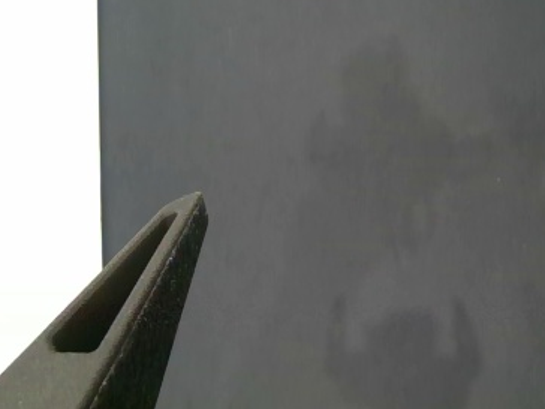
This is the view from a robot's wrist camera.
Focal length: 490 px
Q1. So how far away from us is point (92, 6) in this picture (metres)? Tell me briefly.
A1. 0.570 m, roughly.

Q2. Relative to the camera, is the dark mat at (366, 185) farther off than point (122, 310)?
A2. Yes.

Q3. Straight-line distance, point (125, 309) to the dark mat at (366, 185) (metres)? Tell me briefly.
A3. It comes to 0.380 m.

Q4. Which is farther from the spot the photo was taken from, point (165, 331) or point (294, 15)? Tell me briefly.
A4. Point (294, 15) is the more distant one.

